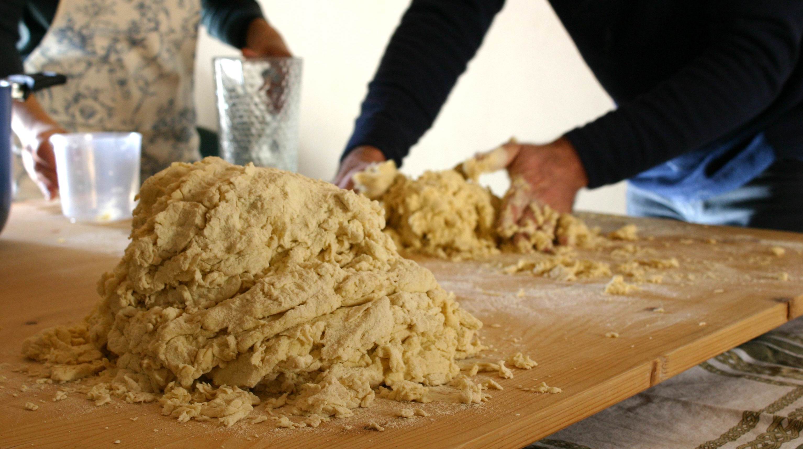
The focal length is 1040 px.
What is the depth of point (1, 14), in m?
1.589
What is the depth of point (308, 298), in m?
0.882
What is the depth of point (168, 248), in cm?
89.8
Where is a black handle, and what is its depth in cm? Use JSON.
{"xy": [34, 82], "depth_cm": 127.7}
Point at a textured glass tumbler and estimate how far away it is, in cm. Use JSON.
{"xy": [258, 110], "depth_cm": 162.5}
